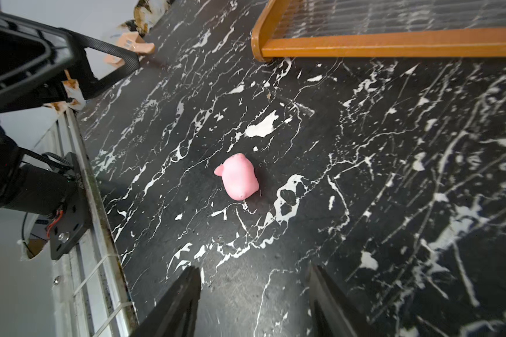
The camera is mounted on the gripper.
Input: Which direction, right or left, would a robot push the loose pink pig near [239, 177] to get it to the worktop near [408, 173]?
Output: Right
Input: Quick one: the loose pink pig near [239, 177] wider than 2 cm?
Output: Yes
